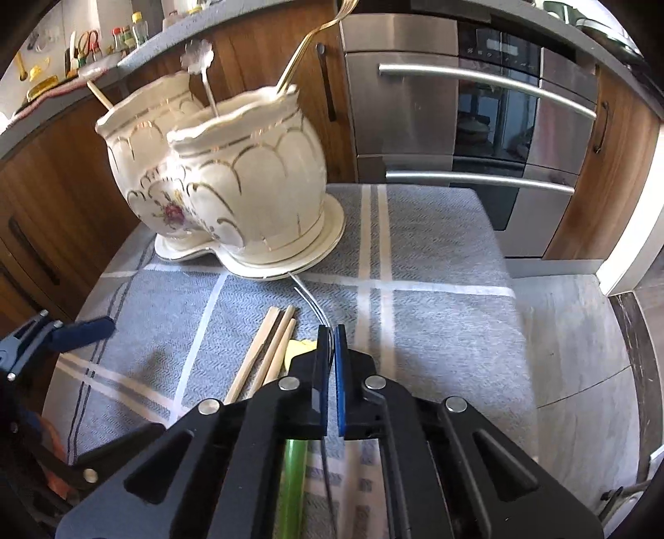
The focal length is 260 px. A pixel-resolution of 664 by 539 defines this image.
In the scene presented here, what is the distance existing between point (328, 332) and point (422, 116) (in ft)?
1.475

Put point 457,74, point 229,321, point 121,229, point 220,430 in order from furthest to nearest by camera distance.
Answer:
point 121,229, point 457,74, point 229,321, point 220,430

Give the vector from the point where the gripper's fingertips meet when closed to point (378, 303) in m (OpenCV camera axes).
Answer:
(0.030, -0.017, 0.029)

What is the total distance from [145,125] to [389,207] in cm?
20.3

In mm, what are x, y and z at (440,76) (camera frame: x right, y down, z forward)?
(180, -316, 293)

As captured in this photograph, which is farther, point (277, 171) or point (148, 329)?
point (148, 329)

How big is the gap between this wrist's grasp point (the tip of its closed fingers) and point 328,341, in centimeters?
2.1

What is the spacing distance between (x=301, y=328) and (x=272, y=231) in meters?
0.062

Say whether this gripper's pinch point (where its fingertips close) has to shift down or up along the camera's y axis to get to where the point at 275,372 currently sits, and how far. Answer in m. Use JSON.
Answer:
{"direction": "down", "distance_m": 0.021}

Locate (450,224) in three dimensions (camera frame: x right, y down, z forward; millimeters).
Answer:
(101, -39, 195)

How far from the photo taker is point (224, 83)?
0.355 metres

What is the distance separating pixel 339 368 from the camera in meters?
0.090

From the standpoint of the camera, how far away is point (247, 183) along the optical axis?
114 millimetres

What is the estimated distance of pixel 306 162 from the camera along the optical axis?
0.129 metres

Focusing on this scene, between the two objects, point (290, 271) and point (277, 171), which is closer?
point (277, 171)

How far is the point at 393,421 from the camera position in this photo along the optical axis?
2.38 inches

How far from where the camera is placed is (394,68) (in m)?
0.297

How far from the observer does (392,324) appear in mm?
148

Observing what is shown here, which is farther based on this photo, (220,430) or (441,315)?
(441,315)

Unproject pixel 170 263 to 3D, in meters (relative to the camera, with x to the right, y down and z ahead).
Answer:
(-0.156, -0.008, 0.217)

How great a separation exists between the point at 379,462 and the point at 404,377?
0.048m

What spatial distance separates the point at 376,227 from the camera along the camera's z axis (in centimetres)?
20.2

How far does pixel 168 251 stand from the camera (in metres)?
0.196

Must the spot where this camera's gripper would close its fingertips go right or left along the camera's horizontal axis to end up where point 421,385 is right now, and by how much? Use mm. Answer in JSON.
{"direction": "right", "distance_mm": 48}

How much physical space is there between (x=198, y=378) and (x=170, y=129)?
16.2cm

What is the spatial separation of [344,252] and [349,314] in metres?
0.053

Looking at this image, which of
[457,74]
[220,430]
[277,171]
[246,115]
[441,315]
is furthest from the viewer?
[457,74]
